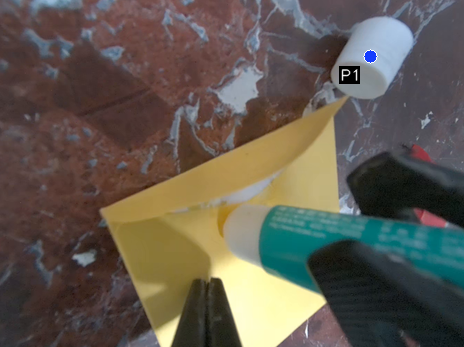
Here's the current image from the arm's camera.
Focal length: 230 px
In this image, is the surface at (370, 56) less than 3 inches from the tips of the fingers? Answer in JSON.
{"result": false}
